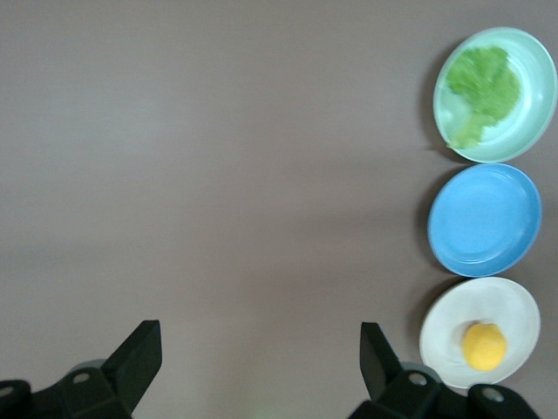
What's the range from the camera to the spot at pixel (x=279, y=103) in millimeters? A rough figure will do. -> Maybe 520mm.
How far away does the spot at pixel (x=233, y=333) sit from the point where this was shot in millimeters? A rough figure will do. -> Close to 598mm.
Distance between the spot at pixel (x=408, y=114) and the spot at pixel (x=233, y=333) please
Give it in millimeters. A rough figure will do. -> Looks like 475mm.
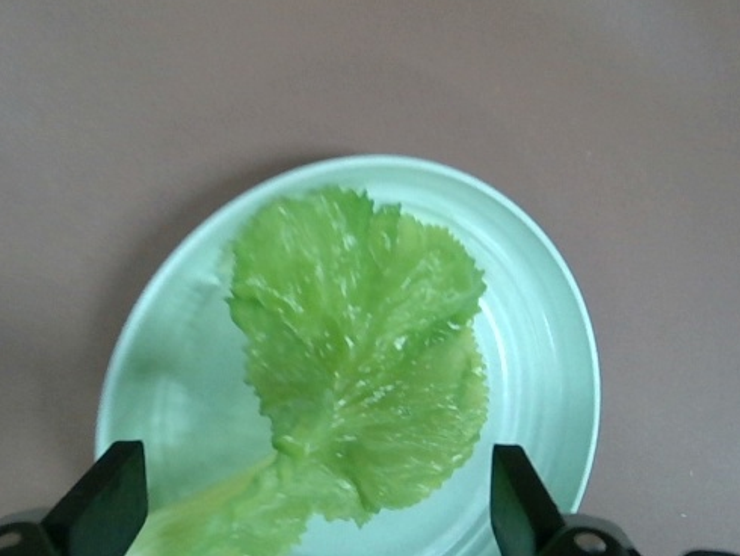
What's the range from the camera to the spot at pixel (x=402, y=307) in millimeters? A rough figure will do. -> Maybe 225mm.
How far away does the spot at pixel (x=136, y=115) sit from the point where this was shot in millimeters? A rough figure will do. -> Close to 203mm.
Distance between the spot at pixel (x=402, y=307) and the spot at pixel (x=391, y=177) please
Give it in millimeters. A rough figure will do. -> Looks like 49mm.
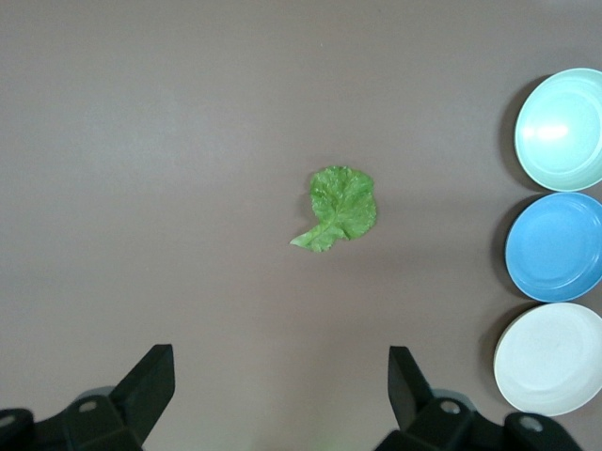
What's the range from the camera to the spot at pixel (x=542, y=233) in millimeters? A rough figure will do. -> Maybe 645mm.
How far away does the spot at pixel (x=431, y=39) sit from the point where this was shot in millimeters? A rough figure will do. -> Close to 591mm.
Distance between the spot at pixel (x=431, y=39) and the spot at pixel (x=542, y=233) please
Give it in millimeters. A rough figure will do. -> Looks like 388mm.
